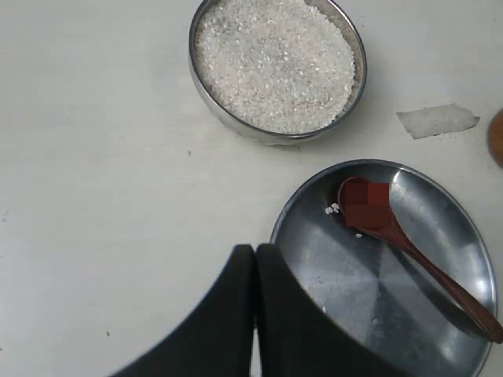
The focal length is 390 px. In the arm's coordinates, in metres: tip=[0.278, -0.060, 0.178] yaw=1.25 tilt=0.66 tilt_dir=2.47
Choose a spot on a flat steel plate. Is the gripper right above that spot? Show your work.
Flat steel plate: at (369, 314)
Spot straight below the gripper: (188, 272)
Error right in the picture ≈ 0.146 m
Error up in the picture ≈ -0.031 m
Picture right, in the arm's axes = (cos(yaw), sin(yaw)) = (cos(1.25), sin(1.25)) = (0.315, 0.949)
Picture up, in the arm's axes = (-sin(yaw), cos(yaw)) = (-0.949, 0.315)
Move = error right × picture right + error up × picture up = 0.146 × (0.315, 0.949) + (-0.031) × (-0.949, 0.315) = (0.075, 0.129) m
Target = tip + move = (0.278, -0.060) + (0.075, 0.129) = (0.353, 0.069) m
Length of the move = √(0.075² + 0.129²) = 0.149 m
Lined up (within 0.02 m)? 0.149 ≥ 0.02, so no
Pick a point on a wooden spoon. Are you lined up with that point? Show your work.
Wooden spoon: at (409, 247)
Spot straight below the gripper: (188, 272)
Error right in the picture ≈ 0.177 m
Error up in the picture ≈ 0.022 m
Picture right, in the arm's axes = (cos(yaw), sin(yaw)) = (cos(1.25), sin(1.25)) = (0.315, 0.949)
Picture up, in the arm's axes = (-sin(yaw), cos(yaw)) = (-0.949, 0.315)
Move = error right × picture right + error up × picture up = 0.177 × (0.315, 0.949) + 0.022 × (-0.949, 0.315) = (0.035, 0.175) m
Target = tip + move = (0.278, -0.060) + (0.035, 0.175) = (0.313, 0.115) m
Length of the move = √(0.035² + 0.175²) = 0.178 m
Lined up (within 0.02 m)? 0.178 ≥ 0.02, so no
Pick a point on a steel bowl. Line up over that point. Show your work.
Steel bowl: at (277, 69)
Spot straight below the gripper: (188, 272)
Error right in the picture ≈ 0.054 m
Error up in the picture ≈ 0.149 m
Picture right, in the arm's axes = (cos(yaw), sin(yaw)) = (cos(1.25), sin(1.25)) = (0.315, 0.949)
Picture up, in the arm's axes = (-sin(yaw), cos(yaw)) = (-0.949, 0.315)
Move = error right × picture right + error up × picture up = 0.054 × (0.315, 0.949) + 0.149 × (-0.949, 0.315) = (-0.124, 0.098) m
Target = tip + move = (0.278, -0.060) + (-0.124, 0.098) = (0.154, 0.038) m
Length of the move = √((-0.124)² + 0.098²) = 0.158 m
Already lined up (within 0.02 m)? 0.158 ≥ 0.02, so no
